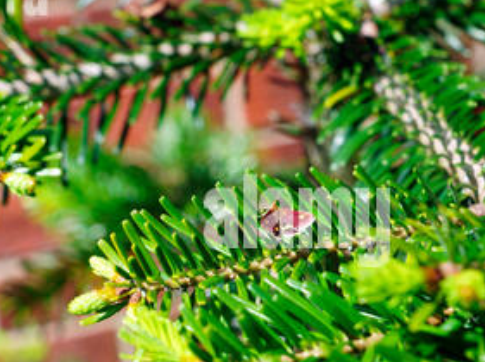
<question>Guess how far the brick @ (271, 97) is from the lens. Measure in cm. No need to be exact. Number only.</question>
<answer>85</answer>
